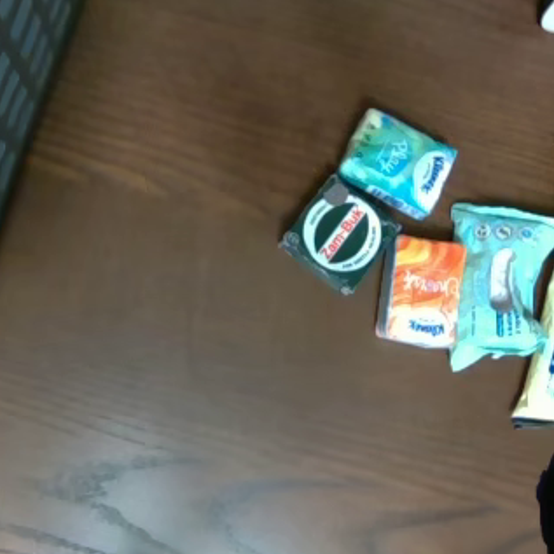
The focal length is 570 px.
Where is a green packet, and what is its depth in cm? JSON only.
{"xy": [339, 236], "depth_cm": 40.2}
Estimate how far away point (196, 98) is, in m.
0.43
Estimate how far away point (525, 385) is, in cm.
43.0
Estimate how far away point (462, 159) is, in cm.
44.1
